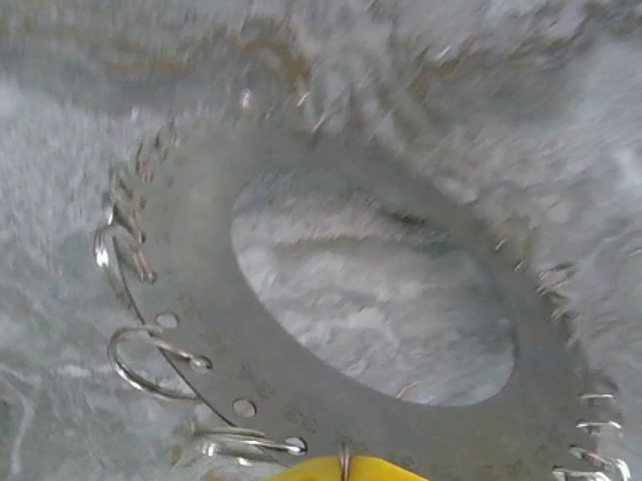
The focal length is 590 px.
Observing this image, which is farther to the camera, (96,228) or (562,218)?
(562,218)

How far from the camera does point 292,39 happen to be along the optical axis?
8.72 inches

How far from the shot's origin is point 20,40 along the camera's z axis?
0.194 metres

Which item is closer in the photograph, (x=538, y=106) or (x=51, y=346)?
(x=51, y=346)

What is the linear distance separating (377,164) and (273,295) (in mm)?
63

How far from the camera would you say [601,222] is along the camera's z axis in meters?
0.230

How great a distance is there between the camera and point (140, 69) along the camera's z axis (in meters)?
0.202

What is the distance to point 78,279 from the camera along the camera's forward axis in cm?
17.3

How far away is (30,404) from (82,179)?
2.71 inches

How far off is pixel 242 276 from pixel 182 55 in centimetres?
8.3

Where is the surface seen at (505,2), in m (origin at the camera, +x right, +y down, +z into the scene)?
(0.080, -0.103, 0.257)

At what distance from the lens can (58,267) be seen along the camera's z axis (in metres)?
0.173

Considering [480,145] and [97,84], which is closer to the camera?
[97,84]

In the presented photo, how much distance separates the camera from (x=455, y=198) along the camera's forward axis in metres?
0.216

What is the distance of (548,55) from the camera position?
0.831 ft

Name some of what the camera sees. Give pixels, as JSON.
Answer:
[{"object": "keyring", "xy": [209, 364]}]

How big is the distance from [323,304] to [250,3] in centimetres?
11.7

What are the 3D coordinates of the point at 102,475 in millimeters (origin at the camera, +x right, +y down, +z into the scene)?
(-60, 64, 156)
